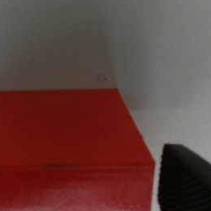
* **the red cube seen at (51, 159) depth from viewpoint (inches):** 4
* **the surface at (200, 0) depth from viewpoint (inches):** 5
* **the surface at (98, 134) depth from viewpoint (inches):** 4
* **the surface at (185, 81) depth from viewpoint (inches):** 6
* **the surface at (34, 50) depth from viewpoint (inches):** 5
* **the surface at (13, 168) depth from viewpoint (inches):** 4
